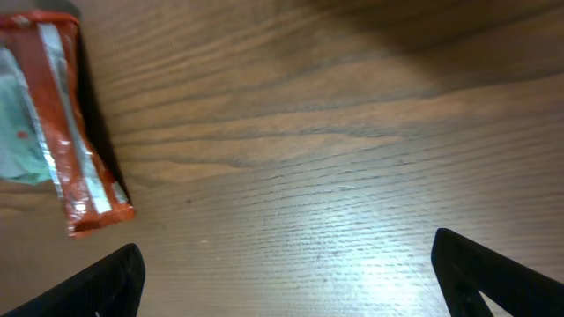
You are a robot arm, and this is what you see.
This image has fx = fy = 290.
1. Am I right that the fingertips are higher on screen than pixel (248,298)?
Yes.
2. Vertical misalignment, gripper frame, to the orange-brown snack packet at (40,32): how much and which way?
Shift 6.9 centimeters up to line up.
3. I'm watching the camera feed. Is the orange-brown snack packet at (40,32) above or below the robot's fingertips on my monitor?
The orange-brown snack packet at (40,32) appears above the robot's fingertips in the image.
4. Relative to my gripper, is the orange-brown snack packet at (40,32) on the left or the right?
Left!
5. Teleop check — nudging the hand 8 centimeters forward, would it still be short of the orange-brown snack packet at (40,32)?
yes
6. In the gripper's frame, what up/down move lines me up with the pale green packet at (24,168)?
Move the gripper 2.9 centimeters down.
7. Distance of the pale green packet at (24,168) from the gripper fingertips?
23.8 centimeters.
